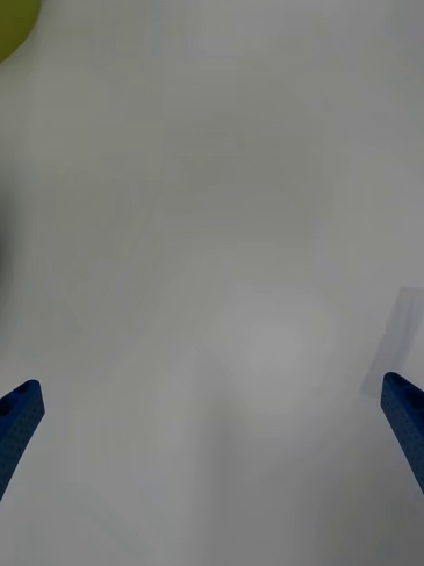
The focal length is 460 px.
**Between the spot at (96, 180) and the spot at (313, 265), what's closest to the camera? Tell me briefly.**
Looks like the spot at (313, 265).

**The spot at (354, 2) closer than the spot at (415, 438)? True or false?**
False.

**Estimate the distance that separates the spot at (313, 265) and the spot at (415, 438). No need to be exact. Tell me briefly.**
roughly 24 centimetres

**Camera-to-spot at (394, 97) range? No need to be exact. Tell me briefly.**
38 centimetres.

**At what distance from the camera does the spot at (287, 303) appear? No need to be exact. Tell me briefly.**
Roughly 35 centimetres from the viewpoint.

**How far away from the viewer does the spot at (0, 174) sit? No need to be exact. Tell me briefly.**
The depth is 44 centimetres.

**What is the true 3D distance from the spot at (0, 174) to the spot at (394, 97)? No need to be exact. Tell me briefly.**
~37 centimetres

